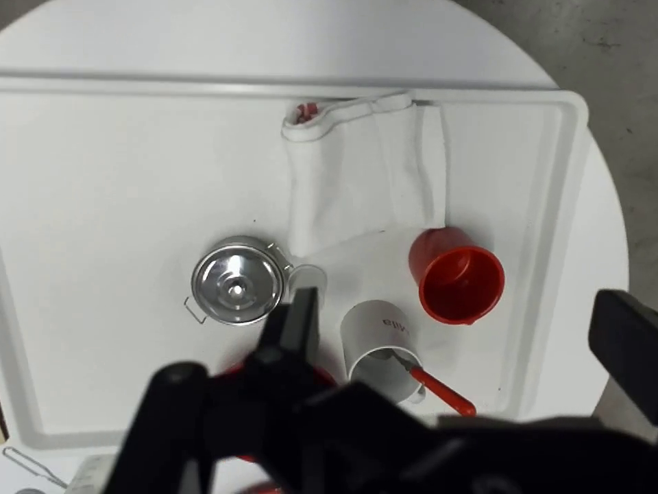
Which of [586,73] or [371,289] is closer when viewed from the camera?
[371,289]

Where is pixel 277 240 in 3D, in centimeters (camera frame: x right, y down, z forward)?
(-5.7, -0.7, 57.3)

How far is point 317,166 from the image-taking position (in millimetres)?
490

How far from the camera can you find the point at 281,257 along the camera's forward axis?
0.58 meters

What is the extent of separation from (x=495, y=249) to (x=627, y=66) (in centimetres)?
107.3

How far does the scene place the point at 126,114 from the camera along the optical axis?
51.3 centimetres

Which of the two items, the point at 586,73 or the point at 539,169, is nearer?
the point at 539,169

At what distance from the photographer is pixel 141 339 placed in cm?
61.0

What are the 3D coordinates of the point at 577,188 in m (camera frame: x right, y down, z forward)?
(0.283, -0.067, 0.557)

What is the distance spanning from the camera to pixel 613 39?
129.7cm

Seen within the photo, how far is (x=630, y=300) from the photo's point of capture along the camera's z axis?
14.1 cm

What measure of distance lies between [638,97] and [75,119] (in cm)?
143.0

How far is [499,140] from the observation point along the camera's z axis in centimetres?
54.2

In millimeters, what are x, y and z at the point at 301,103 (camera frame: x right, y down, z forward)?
(-28, -146, 518)

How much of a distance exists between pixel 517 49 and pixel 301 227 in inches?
11.41

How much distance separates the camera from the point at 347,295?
0.60 meters

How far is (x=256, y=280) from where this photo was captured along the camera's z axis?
0.55m

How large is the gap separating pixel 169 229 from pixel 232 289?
0.320 ft

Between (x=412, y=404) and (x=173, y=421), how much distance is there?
623 mm

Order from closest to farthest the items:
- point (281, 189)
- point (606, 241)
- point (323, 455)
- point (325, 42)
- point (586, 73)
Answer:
1. point (323, 455)
2. point (325, 42)
3. point (281, 189)
4. point (606, 241)
5. point (586, 73)

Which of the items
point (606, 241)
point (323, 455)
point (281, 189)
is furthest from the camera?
point (606, 241)

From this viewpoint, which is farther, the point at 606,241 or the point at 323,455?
the point at 606,241

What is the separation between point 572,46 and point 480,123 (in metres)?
0.99
